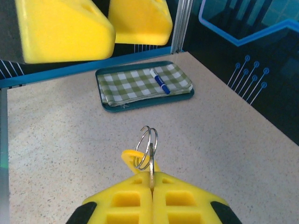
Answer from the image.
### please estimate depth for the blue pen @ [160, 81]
62.3 centimeters

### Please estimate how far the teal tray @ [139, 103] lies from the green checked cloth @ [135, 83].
9.8 centimeters

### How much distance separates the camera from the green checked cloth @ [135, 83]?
63.0 centimeters

